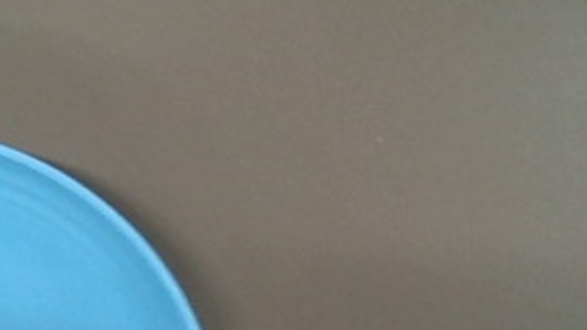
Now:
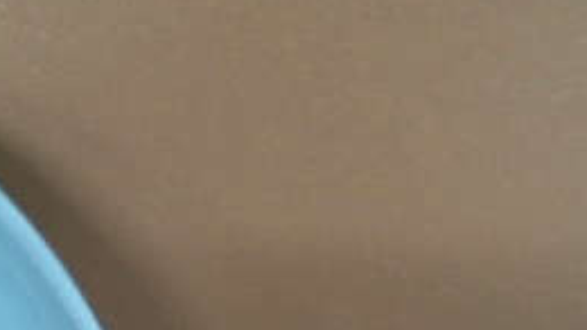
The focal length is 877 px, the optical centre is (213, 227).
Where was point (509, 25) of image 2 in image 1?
[402, 198]
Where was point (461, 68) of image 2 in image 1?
[376, 220]
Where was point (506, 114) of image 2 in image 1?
[400, 244]
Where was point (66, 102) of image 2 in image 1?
[161, 233]
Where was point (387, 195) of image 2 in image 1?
[335, 286]
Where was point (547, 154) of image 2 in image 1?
[422, 266]
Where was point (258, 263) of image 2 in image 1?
[264, 321]
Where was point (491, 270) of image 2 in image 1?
[390, 327]
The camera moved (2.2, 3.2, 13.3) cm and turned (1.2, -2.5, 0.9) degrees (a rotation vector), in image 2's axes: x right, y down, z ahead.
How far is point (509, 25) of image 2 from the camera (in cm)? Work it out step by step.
Match in image 1: (402, 198)
Lens distortion: small
With the camera's turn undone = (402, 198) rotated by (-1.2, 2.5, -0.9) degrees = (442, 213)
Disparity in y = 213 − 25 = 188 px
Pixels from centre = 213 − 227 = -14 px
Depth = (focal length × move down − pixels from centre × move ahead) ÷ disparity = (877 × 3.2 − (-14) × 13.3) ÷ 188 = (2806.4 − (-186.2)) ÷ 188 = 2992.6 ÷ 188 = 15.9 cm
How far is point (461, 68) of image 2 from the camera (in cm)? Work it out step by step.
Match in image 1: (376, 220)
Lens distortion: small
With the camera's turn undone = (376, 220) rotated by (-1.2, 2.5, -0.9) degrees = (416, 236)
Disparity in y = 236 − 68 = 168 px
Pixels from centre = 236 − 227 = 9 px
Depth = (focal length × move down − pixels from centre × move ahead) ÷ disparity = (877 × 3.2 − 9 × 13.3) ÷ 168 = (2806.4 − 119.7) ÷ 168 = 2686.7 ÷ 168 = 16.0 cm
